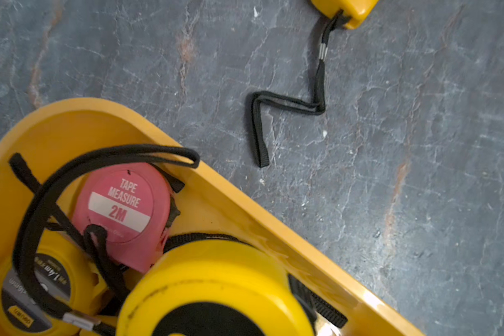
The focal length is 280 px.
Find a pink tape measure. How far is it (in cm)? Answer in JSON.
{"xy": [126, 201], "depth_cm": 16.4}
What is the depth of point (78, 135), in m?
0.145
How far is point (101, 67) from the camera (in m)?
0.198
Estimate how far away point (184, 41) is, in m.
0.196
